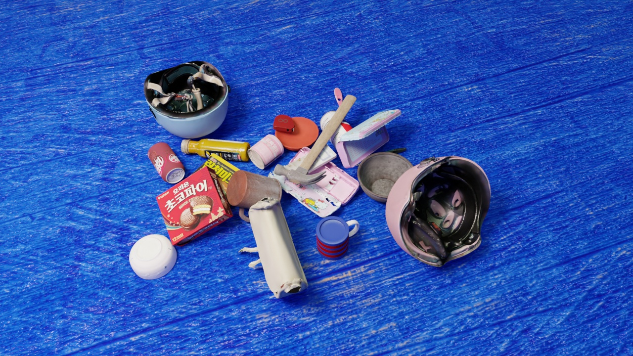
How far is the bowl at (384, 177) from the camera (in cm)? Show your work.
Opposite edges: (399, 154), (367, 195)
Real size ~ 13.2 cm
Apparent size = sqrt((399 - 367)**2 + (195 - 154)**2) = 52 px
Focal length ~ 450 px
Depth = focal length * real size / apparent size = 450 * 13.2 / 52 = 114.2 cm
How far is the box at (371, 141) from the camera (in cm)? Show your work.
Opposite edges: (339, 157), (400, 111)
Real size ~ 19.7 cm
Apparent size = sqrt((400 - 339)**2 + (157 - 111)**2) = 76 px
Depth = focal length * real size / apparent size = 450 * 19.7 / 76 = 116.6 cm
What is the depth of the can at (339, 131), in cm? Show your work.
Opposite edges: (322, 116), (342, 135)
Real size ~ 7.6 cm
Apparent size = sqrt((342 - 322)**2 + (135 - 116)**2) = 28 px
Depth = focal length * real size / apparent size = 450 * 7.6 / 28 = 122.1 cm
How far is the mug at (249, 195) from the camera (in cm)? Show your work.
Opposite edges: (233, 206), (272, 178)
Real size ~ 11.7 cm
Apparent size = sqrt((272 - 233)**2 + (206 - 178)**2) = 48 px
Depth = focal length * real size / apparent size = 450 * 11.7 / 48 = 109.7 cm
